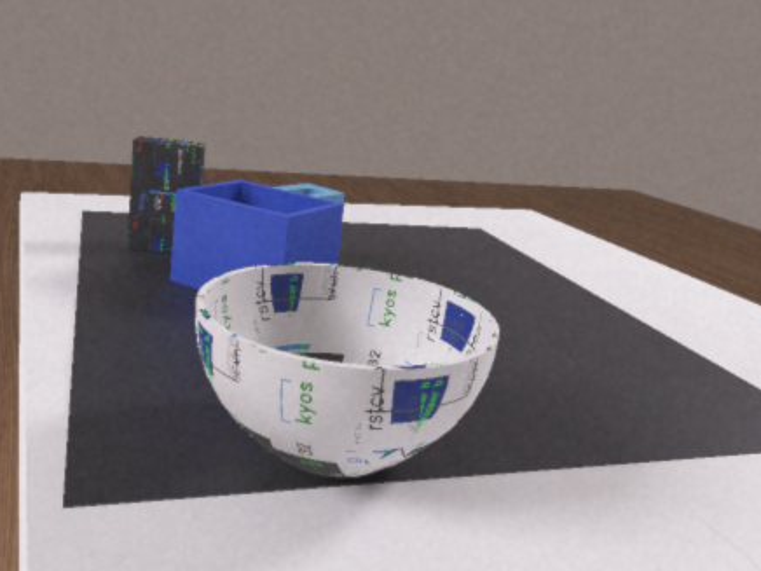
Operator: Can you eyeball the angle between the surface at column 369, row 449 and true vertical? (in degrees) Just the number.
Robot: 33
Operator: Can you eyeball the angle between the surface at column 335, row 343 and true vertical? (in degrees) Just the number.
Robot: 33
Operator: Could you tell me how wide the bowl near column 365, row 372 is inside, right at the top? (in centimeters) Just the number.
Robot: 12.8
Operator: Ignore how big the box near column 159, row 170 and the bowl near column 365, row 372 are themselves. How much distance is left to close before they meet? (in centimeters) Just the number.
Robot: 24.2
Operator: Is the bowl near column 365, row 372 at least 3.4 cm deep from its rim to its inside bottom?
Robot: yes
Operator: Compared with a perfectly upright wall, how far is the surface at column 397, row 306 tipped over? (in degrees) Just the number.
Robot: 11
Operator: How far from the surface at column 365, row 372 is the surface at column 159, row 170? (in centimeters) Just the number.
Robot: 38.4
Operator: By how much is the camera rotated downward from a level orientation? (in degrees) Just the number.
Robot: 17
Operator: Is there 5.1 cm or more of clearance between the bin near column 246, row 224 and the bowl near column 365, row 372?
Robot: yes
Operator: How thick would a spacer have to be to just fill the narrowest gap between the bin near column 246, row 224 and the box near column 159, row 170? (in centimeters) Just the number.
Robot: 2.9
